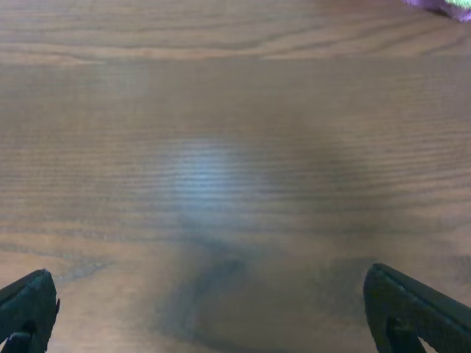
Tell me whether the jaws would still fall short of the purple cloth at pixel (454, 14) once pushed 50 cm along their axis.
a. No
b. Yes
a

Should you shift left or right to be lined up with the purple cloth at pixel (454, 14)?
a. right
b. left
a

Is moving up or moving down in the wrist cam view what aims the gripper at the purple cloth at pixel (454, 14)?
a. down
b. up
b

